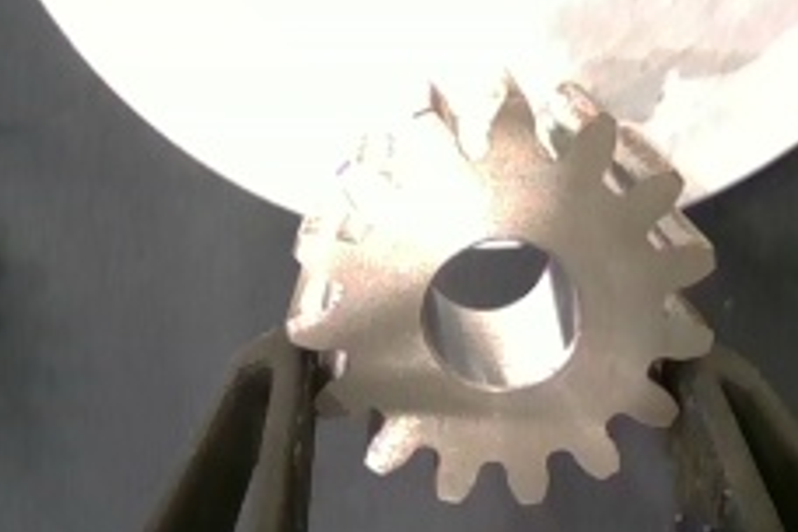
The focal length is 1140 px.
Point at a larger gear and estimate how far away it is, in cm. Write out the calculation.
Location: (498, 383)
Edge pixels: (374, 411), (660, 159)
Apparent size = sqrt((660 - 374)**2 + (411 - 159)**2) = 381 px
True size ~ 3.7 cm
Distance = focal length * true size / apparent size = 1140 * 3.7 / 381 = 11.1 cm
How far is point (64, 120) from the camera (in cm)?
17.0
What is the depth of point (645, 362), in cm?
11.3
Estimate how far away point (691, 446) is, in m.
0.110
